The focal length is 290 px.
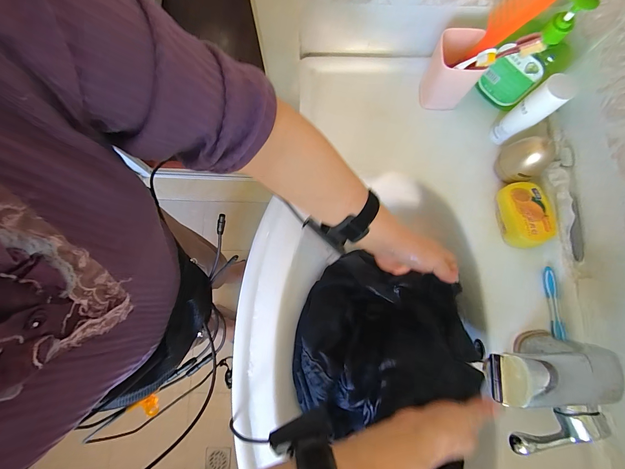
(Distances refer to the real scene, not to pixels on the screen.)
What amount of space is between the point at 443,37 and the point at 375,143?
180mm

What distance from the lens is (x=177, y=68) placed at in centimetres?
20.1

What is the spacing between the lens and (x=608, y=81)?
394 mm

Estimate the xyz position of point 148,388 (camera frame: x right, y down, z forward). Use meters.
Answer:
(-0.237, 0.222, 0.421)

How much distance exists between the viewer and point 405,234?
368mm

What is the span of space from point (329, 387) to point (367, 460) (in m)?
0.135

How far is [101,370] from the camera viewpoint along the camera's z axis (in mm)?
263

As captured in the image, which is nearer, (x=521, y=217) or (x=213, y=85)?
(x=213, y=85)

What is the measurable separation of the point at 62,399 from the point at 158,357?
0.213 metres

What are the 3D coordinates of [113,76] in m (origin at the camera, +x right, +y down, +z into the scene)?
(-0.120, -0.095, 0.176)

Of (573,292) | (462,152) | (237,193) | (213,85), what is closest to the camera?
(213,85)

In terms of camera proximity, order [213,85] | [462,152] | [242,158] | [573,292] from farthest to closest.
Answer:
[462,152] → [573,292] → [242,158] → [213,85]

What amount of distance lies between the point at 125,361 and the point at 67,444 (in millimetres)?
292

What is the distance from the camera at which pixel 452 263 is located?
426 millimetres

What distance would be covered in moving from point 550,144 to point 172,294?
0.576 metres

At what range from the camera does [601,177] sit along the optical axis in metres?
0.401

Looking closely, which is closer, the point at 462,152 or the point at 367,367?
the point at 367,367

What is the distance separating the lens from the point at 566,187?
44.2 cm

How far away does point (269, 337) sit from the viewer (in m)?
0.448

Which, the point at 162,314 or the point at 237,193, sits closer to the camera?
the point at 162,314

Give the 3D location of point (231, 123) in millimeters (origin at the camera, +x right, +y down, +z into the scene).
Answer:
(-67, -92, 241)

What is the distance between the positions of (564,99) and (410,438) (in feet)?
1.505

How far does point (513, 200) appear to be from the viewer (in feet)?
1.438
